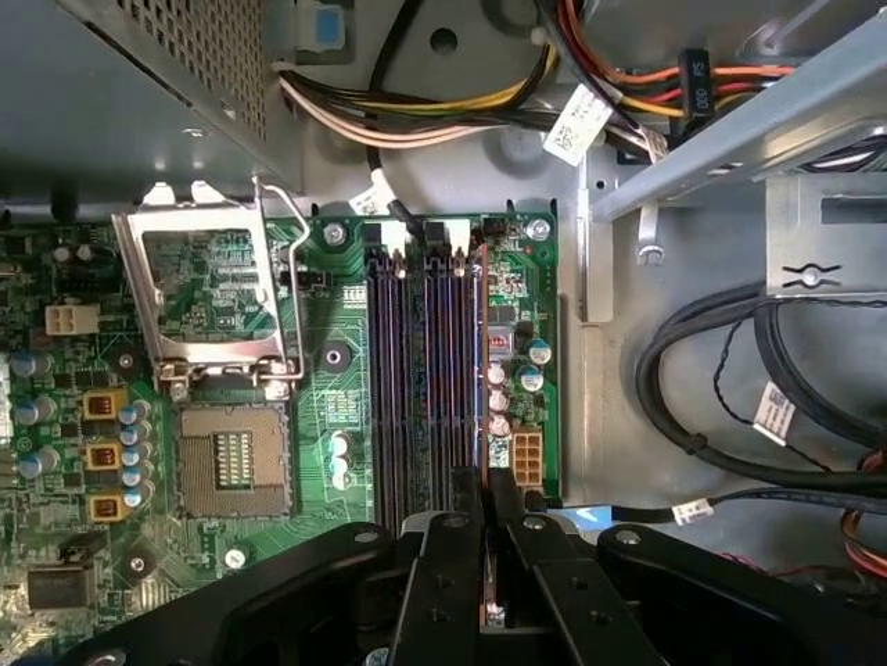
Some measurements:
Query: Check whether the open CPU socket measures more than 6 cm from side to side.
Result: no
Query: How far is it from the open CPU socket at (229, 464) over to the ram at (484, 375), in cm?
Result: about 9.7 cm
